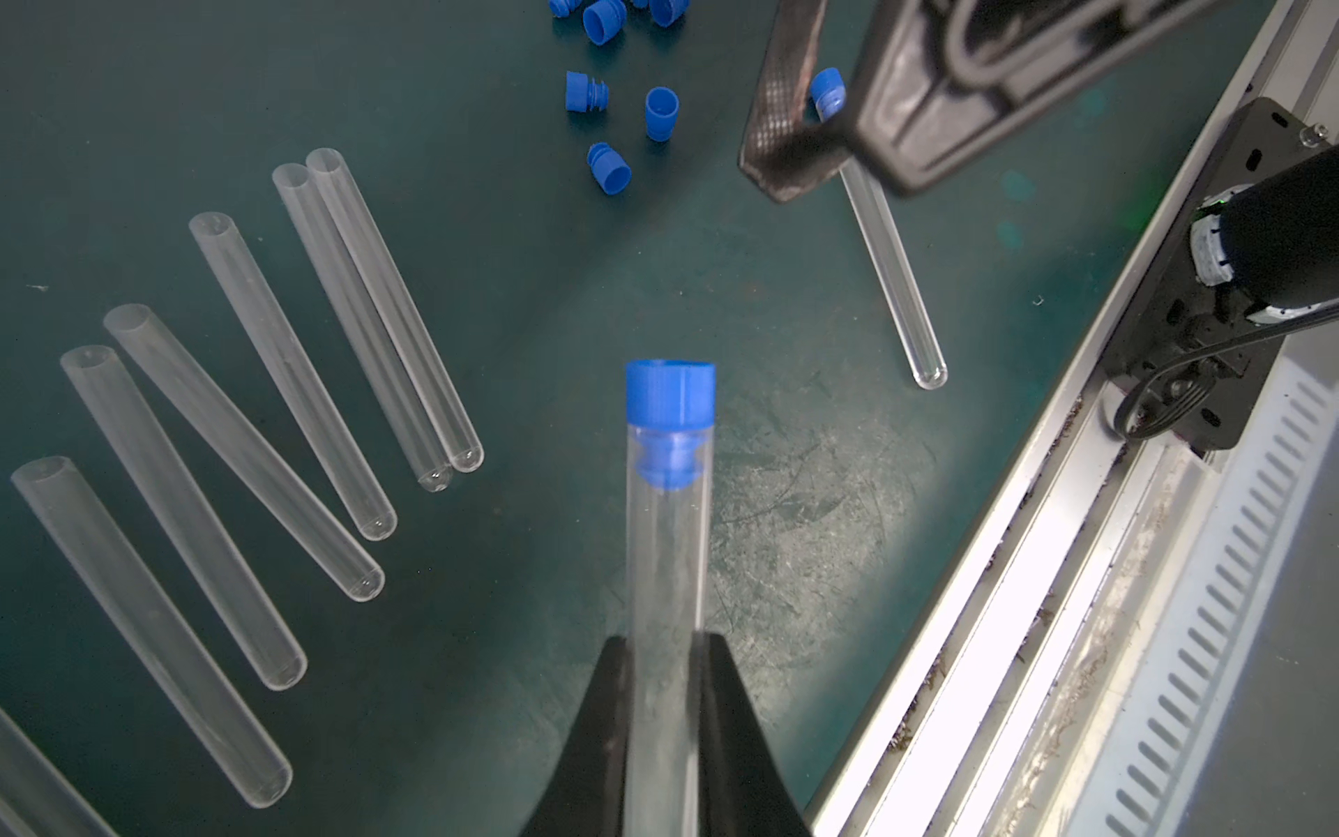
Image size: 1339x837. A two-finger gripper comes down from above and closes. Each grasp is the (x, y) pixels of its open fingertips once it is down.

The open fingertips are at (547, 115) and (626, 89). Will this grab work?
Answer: Yes

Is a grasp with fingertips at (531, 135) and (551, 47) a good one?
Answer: No

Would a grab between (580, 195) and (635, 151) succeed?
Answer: Yes

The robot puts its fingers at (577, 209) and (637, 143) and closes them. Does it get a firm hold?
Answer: Yes

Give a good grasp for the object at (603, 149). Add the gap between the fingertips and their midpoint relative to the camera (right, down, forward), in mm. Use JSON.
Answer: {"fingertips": [[582, 202], [630, 147]], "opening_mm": 37, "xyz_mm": [-28, -105, 225]}

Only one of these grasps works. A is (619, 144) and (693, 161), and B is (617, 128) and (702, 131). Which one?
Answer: B

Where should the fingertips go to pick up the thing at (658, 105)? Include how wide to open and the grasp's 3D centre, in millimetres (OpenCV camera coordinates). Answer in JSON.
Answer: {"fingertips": [[622, 116], [697, 129]], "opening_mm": 37, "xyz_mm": [-2, -132, 232]}

